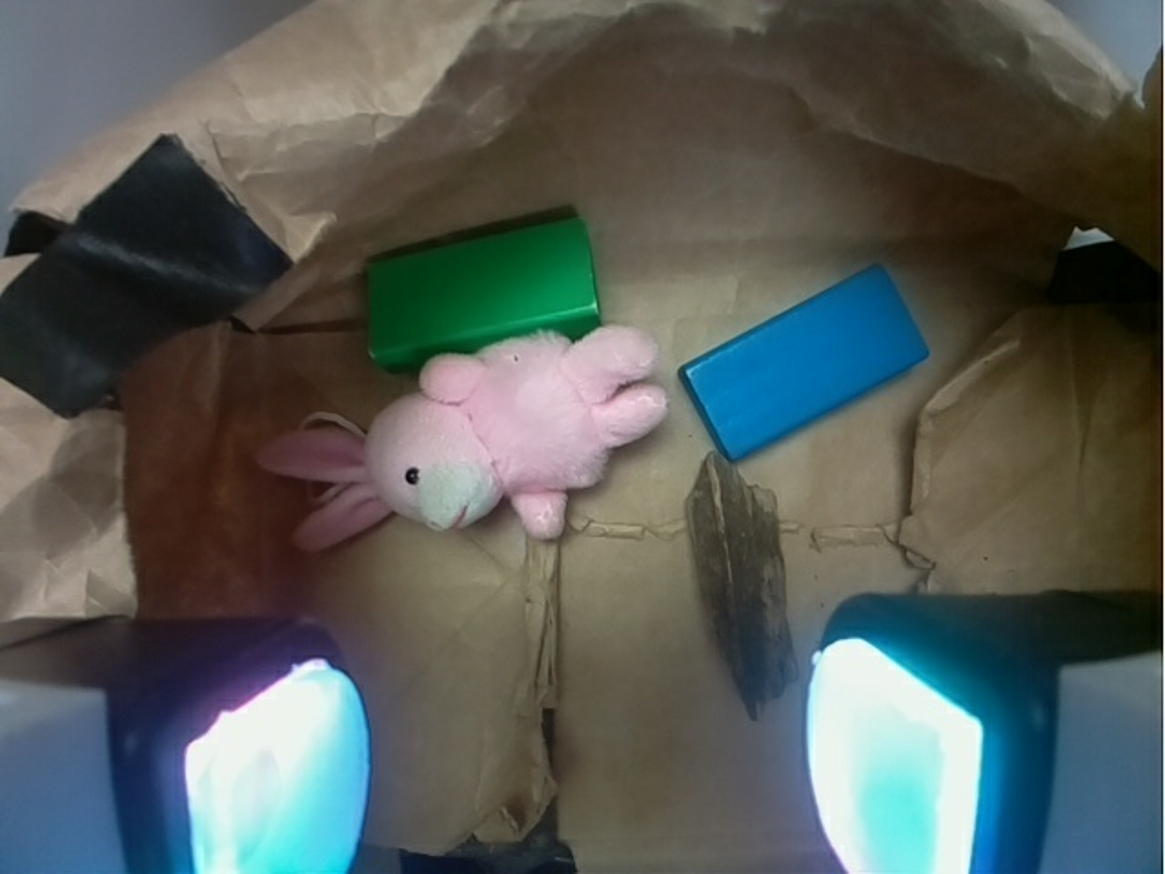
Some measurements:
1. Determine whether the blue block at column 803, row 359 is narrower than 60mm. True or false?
true
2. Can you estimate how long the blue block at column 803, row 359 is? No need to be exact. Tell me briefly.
63mm, roughly.
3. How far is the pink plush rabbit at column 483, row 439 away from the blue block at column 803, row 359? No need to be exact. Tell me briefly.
Straight line: 88mm.
